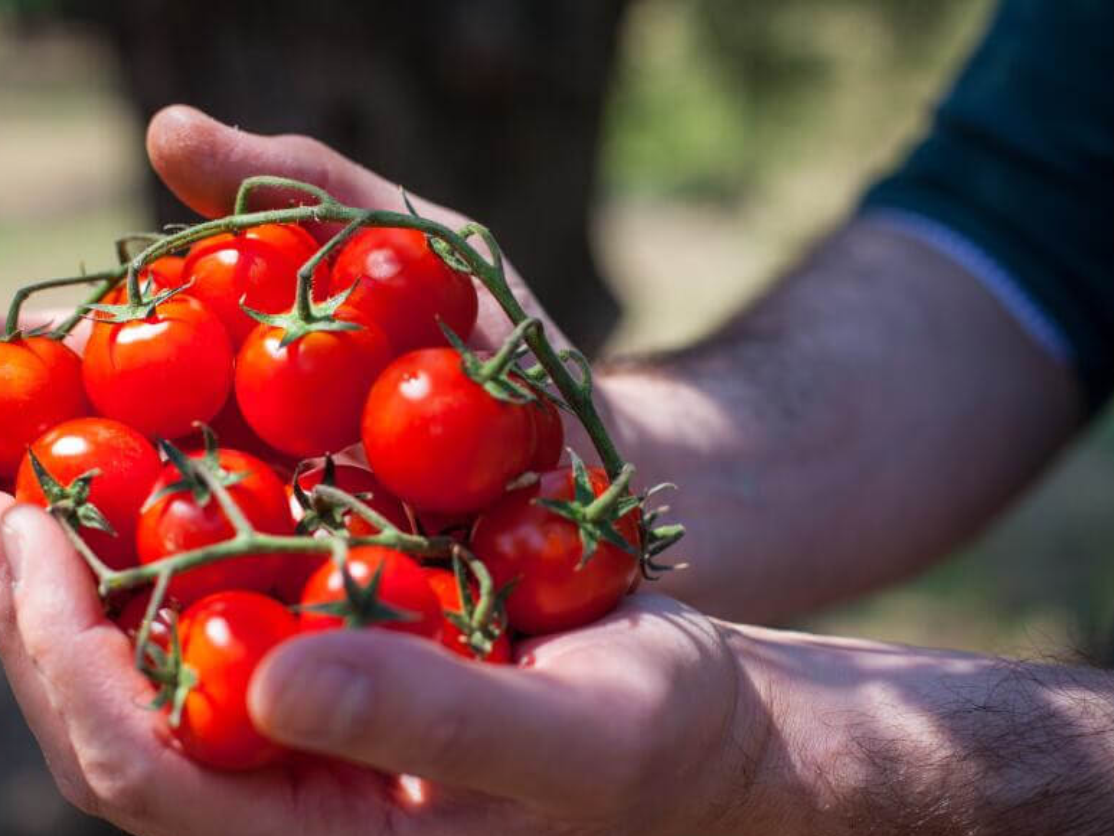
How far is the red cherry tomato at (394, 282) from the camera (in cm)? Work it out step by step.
Edge pixels: (354, 234), (468, 339)
True size ≈ 2.9 cm
Size in pixels = √((468 - 354)² + (339 - 234)²) = 155 px
Focal length ≈ 1730 px
Depth = focal length × true size / size in pixels = 1730 × 2.9 / 155 = 32.4 cm
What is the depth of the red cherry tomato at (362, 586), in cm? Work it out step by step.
Edge pixels: (299, 599), (441, 608)
True size ≈ 2.4 cm
Size in pixels = √((441 - 299)² + (608 - 599)²) = 142 px
Depth = focal length × true size / size in pixels = 1730 × 2.4 / 142 = 29.2 cm
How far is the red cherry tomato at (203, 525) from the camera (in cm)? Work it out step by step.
Edge pixels: (136, 528), (294, 528)
True size ≈ 2.7 cm
Size in pixels = 294 - 136 = 158 px
Depth = focal length × true size / size in pixels = 1730 × 2.7 / 158 = 29.6 cm
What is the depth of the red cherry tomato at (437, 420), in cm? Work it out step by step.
Edge pixels: (360, 433), (535, 433)
True size ≈ 3.0 cm
Size in pixels = 535 - 360 = 175 px
Depth = focal length × true size / size in pixels = 1730 × 3.0 / 175 = 29.7 cm
